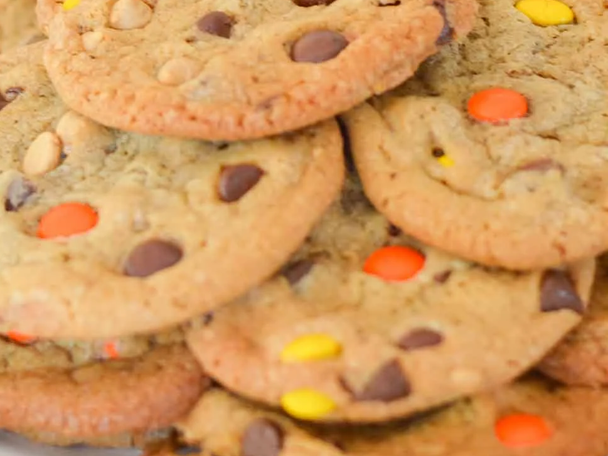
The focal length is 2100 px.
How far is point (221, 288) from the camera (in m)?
0.395
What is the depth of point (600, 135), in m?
0.419
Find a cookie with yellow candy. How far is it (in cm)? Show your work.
Position in the image: (383, 323)
Edges: (188, 340), (585, 303)
Span in pixels = sqrt((585 - 188)**2 + (340 - 303)**2) = 399 px
Physical span ~ 7.5 cm
Depth = focal length * physical span / span in pixels = 2100 * 7.5 / 399 = 39.5 cm
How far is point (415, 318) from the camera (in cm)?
39.6
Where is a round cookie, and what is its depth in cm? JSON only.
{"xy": [78, 214], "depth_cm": 41.5}
